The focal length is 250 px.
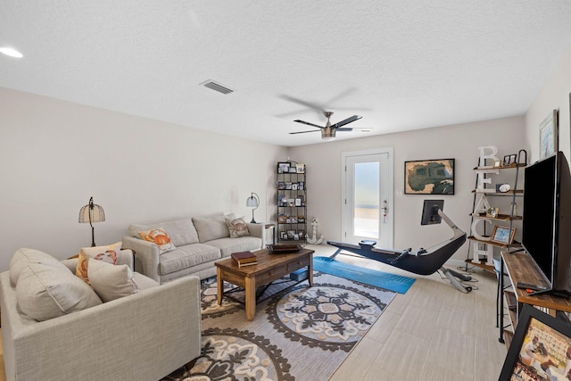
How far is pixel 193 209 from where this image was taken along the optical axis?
458cm

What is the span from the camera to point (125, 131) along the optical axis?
12.2 ft

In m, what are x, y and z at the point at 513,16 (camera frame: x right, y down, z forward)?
(1.49, -1.14, 1.61)

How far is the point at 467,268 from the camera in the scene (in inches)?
163

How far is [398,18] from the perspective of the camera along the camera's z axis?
1.61 metres

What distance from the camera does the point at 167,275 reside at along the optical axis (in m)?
3.19

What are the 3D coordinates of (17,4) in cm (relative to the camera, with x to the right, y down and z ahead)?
(-162, -113, 149)

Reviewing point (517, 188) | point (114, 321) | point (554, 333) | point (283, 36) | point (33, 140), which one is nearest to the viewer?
point (554, 333)

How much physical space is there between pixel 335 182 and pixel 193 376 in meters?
4.69

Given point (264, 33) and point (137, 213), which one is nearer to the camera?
point (264, 33)

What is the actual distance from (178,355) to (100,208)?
7.12 ft

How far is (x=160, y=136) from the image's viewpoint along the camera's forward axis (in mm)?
4113

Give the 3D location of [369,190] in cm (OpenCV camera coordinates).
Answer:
(183, 0, 532)

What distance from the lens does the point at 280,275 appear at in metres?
2.96

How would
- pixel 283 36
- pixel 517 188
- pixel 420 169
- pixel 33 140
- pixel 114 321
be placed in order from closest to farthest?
pixel 114 321, pixel 283 36, pixel 33 140, pixel 517 188, pixel 420 169

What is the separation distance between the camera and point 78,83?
2.62 metres

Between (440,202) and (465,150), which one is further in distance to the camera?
(465,150)

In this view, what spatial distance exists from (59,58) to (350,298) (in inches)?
151

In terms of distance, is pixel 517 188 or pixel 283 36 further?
pixel 517 188

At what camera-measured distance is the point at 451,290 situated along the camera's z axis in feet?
10.9

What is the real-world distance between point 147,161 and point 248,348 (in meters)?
3.22

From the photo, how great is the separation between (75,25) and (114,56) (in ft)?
1.29

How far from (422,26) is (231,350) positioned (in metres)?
2.90
